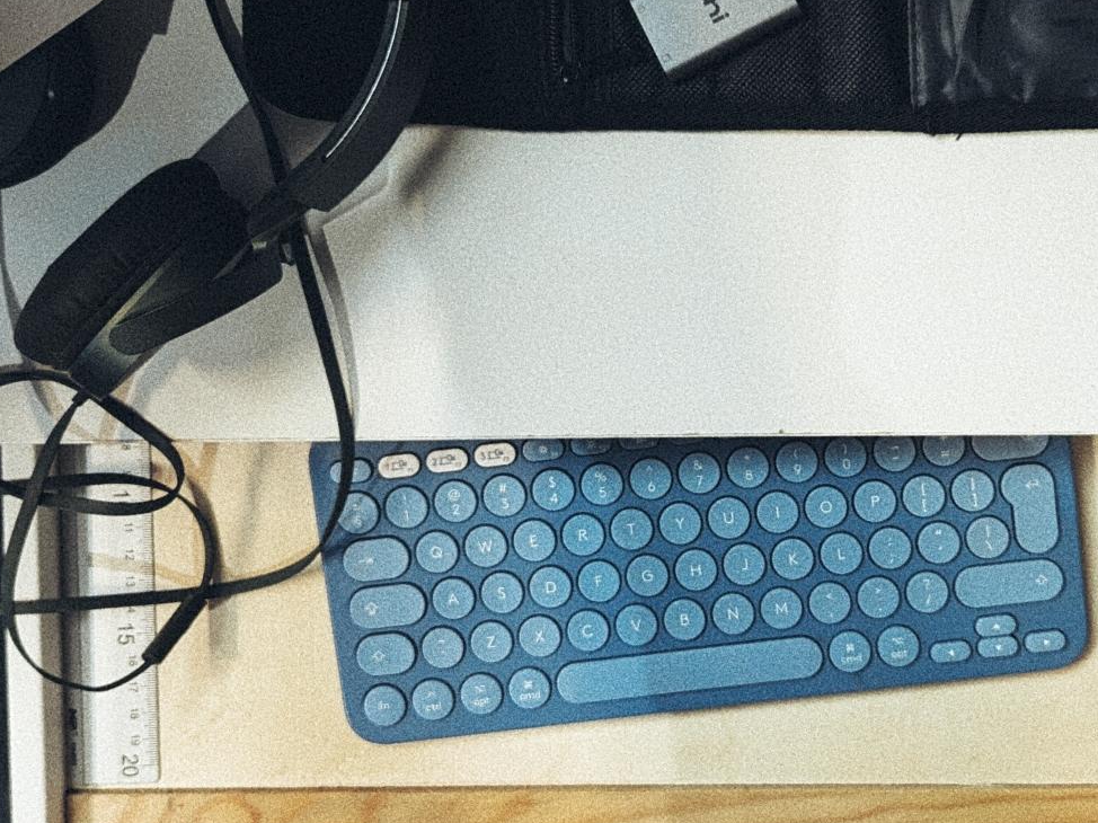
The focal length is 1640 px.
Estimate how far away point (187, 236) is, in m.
0.512
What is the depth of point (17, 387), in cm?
56.5
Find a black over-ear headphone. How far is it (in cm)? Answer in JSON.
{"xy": [186, 202], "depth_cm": 51.4}
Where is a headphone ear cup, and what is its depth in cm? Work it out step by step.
Location: (129, 259)
Edge pixels: (18, 346), (220, 188)
Apparent size = sqrt((220 - 18)^2 + (346 - 188)^2) = 256 px
True size ≈ 8.0 cm
Distance = focal length * true size / apparent size = 1640 * 8.0 / 256 = 51.2 cm
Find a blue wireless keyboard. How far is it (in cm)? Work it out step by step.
Location: (692, 573)
Edge pixels: (331, 594), (1074, 552)
Apparent size = sqrt((1074 - 331)^2 + (594 - 552)^2) = 744 px
True size ≈ 28.2 cm
Distance = focal length * true size / apparent size = 1640 * 28.2 / 744 = 62.2 cm
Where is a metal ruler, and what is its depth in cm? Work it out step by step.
Location: (113, 630)
Edge pixels: (113, 443), (113, 785)
Apparent size = 785 - 443 = 342 px
True size ≈ 13.1 cm
Distance = focal length * true size / apparent size = 1640 * 13.1 / 342 = 62.8 cm
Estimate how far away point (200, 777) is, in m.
0.631
